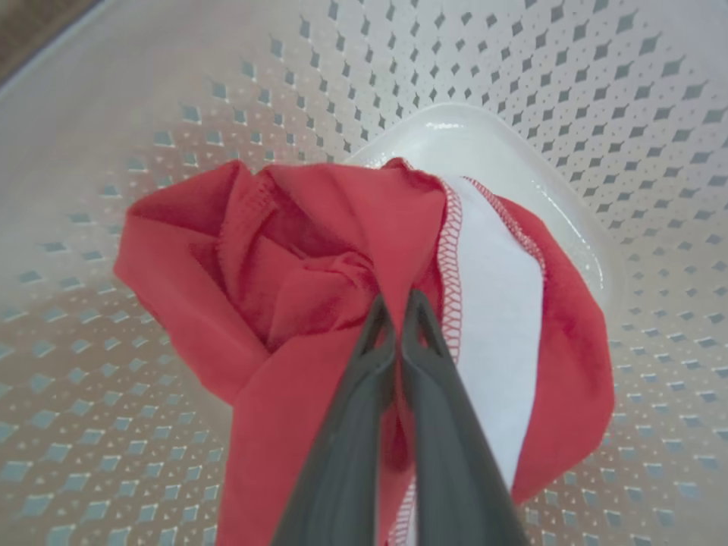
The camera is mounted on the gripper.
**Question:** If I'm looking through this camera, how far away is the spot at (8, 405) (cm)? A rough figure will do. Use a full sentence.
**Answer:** The distance from the camera to the spot at (8, 405) is 13 cm.

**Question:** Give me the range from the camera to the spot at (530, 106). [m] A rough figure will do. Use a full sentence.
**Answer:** The distance from the camera to the spot at (530, 106) is 0.18 m.

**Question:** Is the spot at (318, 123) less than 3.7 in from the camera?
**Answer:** No.

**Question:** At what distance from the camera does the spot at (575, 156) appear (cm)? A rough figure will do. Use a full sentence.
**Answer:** The spot at (575, 156) appears at a camera distance of 18 cm.

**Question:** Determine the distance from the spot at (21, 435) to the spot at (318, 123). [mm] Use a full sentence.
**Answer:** The straight-line distance between the spot at (21, 435) and the spot at (318, 123) is 177 mm.

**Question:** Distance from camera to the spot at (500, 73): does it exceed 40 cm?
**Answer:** No.

